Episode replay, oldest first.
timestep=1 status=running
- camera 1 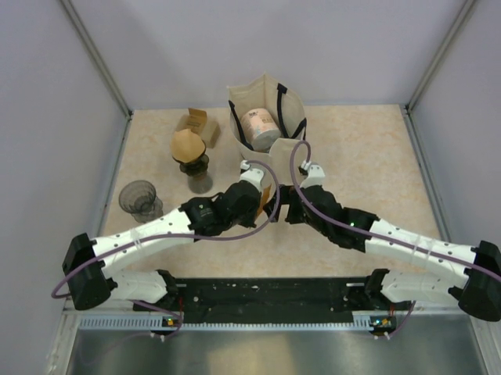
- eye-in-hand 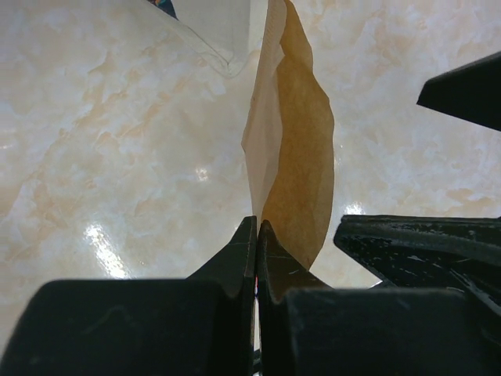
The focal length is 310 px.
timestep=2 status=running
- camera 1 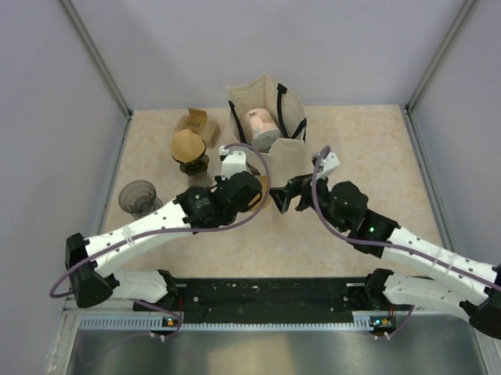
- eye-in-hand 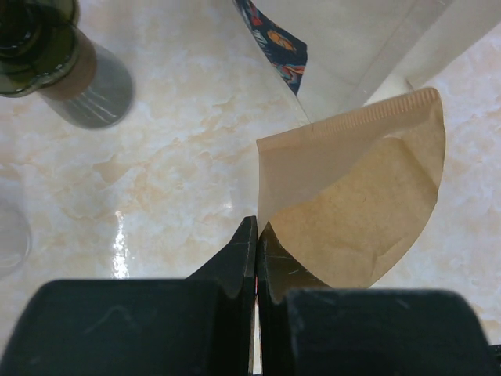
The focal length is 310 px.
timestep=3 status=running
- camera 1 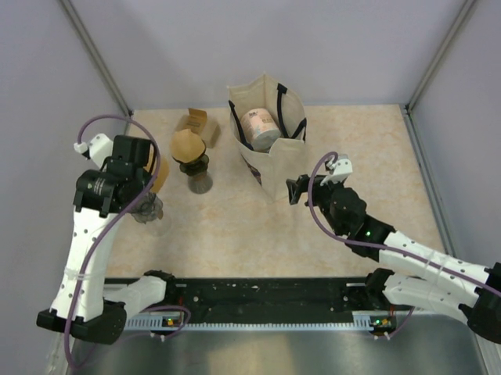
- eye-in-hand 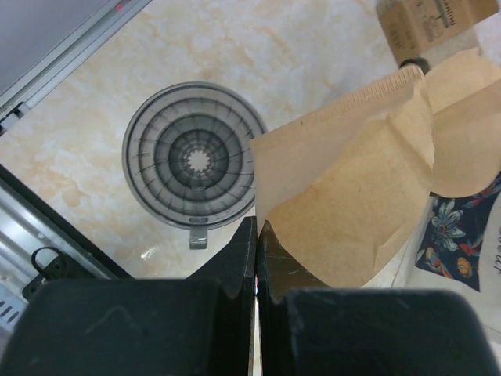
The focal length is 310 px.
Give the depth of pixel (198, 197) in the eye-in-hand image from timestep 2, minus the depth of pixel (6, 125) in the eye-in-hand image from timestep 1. 81 mm
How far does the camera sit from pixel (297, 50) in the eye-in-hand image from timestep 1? 125 mm
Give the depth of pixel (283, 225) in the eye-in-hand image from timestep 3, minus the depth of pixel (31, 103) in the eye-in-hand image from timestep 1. -126 mm
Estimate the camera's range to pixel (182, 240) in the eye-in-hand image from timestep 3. 426 mm
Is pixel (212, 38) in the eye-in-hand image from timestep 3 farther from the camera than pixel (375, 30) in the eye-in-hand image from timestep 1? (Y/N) Y
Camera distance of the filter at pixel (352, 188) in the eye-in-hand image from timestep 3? 148 mm
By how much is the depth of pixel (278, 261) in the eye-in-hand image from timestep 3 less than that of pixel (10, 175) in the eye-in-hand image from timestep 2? 246 mm
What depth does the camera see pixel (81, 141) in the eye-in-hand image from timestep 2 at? 342 mm
